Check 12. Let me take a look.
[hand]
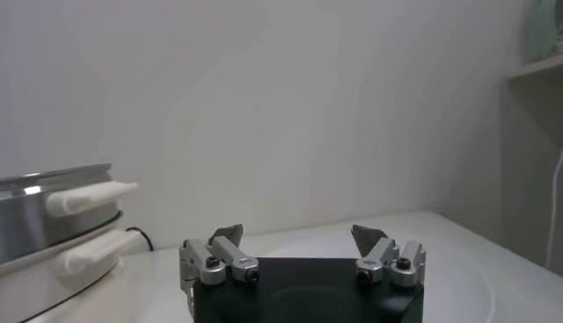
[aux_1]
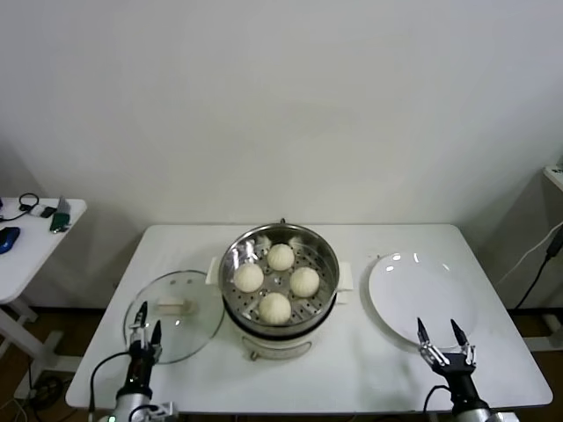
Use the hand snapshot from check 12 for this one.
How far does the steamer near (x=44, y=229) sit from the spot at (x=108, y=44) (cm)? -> 53.9 cm.
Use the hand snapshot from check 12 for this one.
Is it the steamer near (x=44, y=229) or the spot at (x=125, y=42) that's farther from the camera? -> The spot at (x=125, y=42).
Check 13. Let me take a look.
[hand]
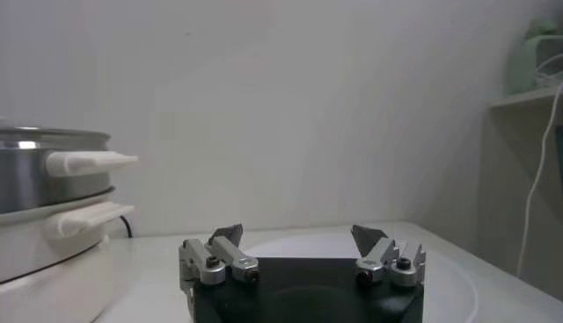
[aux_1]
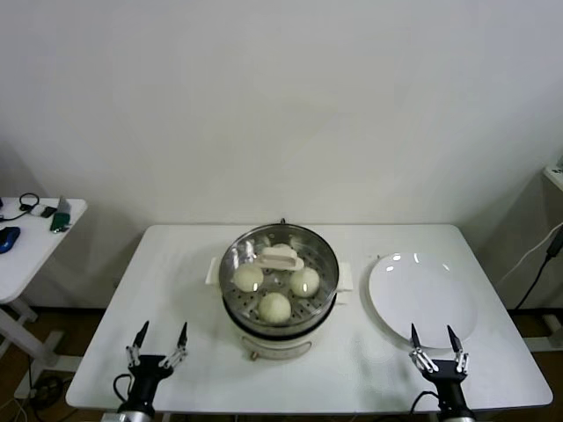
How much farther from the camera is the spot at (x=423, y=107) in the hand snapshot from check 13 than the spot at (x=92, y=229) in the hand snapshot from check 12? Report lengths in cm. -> 40.4 cm.
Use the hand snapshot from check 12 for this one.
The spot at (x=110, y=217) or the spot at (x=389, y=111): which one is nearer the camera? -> The spot at (x=110, y=217).
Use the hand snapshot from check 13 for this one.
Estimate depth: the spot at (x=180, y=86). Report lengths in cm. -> 66.0 cm.
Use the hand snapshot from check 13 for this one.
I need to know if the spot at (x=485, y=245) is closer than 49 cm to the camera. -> No.
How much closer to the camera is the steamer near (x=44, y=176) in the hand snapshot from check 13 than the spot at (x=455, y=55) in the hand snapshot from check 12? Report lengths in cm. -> 41.3 cm.
